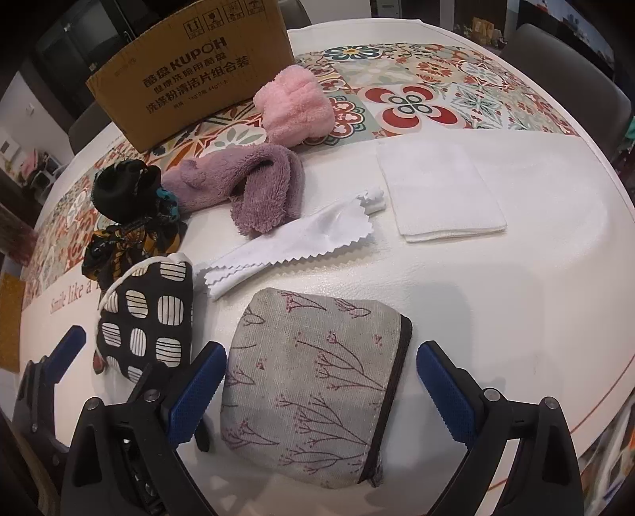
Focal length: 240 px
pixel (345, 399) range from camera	102 mm.
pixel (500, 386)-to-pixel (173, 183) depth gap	75 mm.
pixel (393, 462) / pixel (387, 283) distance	101 mm.
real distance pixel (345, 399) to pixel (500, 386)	90 mm.
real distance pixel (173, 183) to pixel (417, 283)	205 mm.
